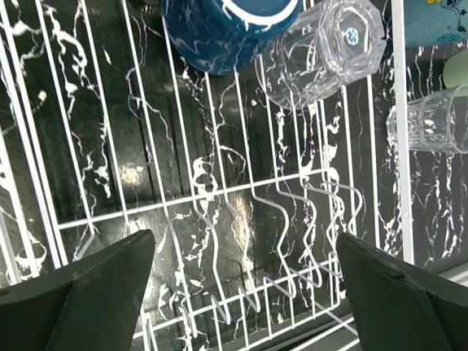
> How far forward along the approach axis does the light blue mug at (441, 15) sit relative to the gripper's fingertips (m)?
0.32
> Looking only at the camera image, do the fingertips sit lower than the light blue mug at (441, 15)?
yes
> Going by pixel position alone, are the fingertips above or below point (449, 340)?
above
